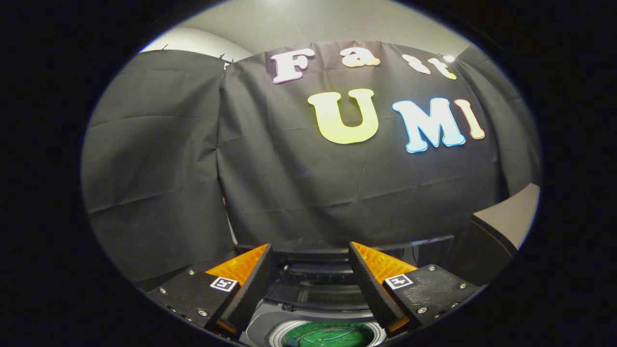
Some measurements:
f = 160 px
Given the surface at <387, 70> and the surface at <190, 245>, the farther one from the lens is the surface at <387, 70>.
The surface at <406, 185> appears at a camera distance of 61.9 centimetres.
The depth of the surface at <287, 102> minus the depth of the surface at <195, 217> comes out to 19.4 centimetres.
The range from the camera to the surface at <208, 185> is 57.3 centimetres.
Measured from the camera, the surface at <437, 182> is 57.9 centimetres away.
